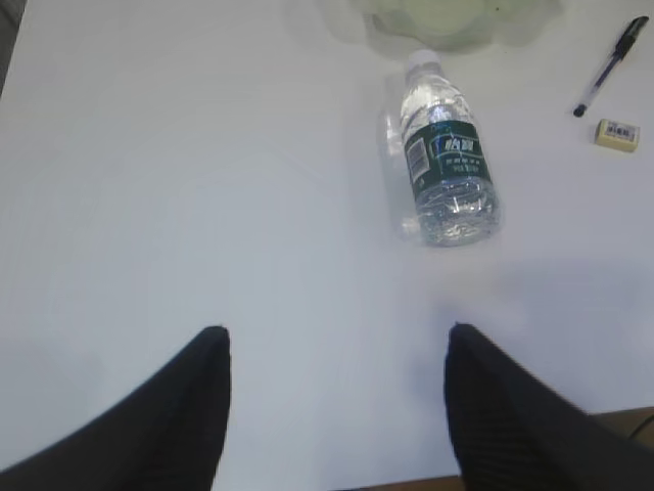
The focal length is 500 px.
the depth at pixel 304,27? 20.9 in
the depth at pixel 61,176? 17.9 in
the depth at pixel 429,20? 20.5 in
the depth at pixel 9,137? 18.8 in
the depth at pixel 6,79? 20.3 in
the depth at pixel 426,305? 15.0 in
